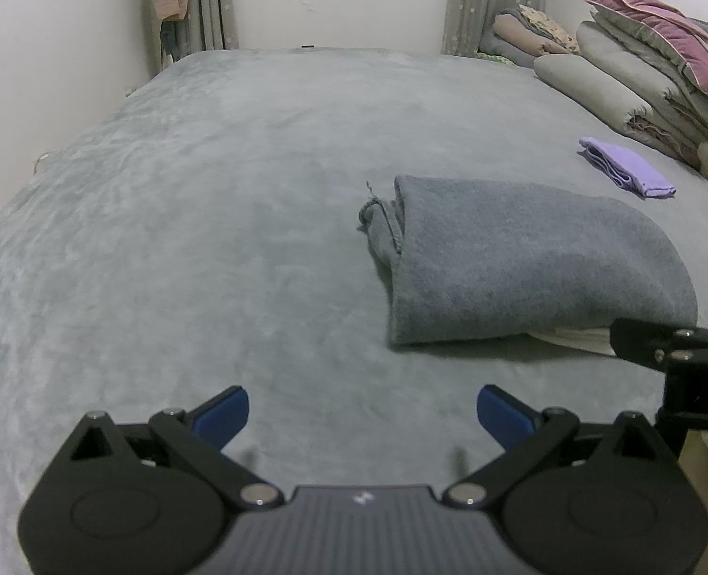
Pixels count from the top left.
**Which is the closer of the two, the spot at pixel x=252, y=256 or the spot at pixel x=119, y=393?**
The spot at pixel x=119, y=393

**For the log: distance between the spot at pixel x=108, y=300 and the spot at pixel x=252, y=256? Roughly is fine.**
About 5 in

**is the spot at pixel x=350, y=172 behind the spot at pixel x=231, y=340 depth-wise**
Yes

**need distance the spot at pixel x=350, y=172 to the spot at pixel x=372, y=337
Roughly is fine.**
About 9 in

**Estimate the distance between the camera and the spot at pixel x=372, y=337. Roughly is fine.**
About 9 in

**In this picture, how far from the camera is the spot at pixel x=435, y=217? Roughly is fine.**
About 10 in

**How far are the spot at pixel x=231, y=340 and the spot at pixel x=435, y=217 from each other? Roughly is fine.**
About 7 in

